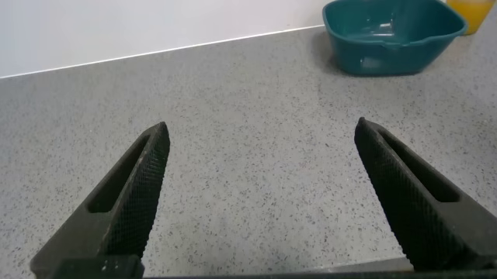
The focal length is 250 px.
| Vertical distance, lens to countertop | 10.5 inches |
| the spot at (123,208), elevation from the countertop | 8.0 inches |
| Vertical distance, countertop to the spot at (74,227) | 8.1 inches |
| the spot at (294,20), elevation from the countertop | 1.0 inches |
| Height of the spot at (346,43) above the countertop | 2.7 inches |
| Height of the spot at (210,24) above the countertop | 1.8 inches |
